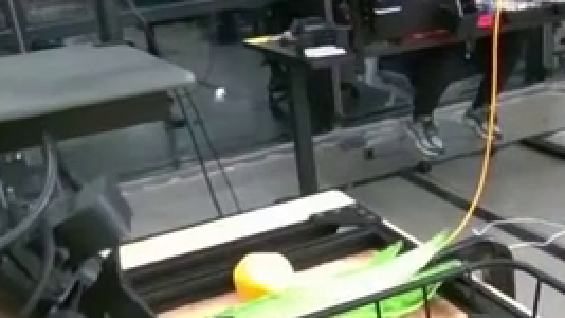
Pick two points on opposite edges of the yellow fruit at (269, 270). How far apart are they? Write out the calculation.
Physical size ≈ 4.8 cm
Edges: (235, 282), (288, 264)
Apparent size = √((288 - 235)² + (282 - 264)²) = 56 px
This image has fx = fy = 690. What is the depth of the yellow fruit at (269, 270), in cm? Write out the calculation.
Depth = focal length × physical size / apparent size = 690 × 4.8 / 56 = 59.1 cm
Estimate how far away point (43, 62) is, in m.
1.24
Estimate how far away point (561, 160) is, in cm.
313.2
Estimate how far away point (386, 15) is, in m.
2.20
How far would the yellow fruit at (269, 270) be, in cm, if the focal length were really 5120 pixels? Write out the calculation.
Depth = focal length × physical size / apparent size = 5120 × 4.8 / 56 = 438.9 cm
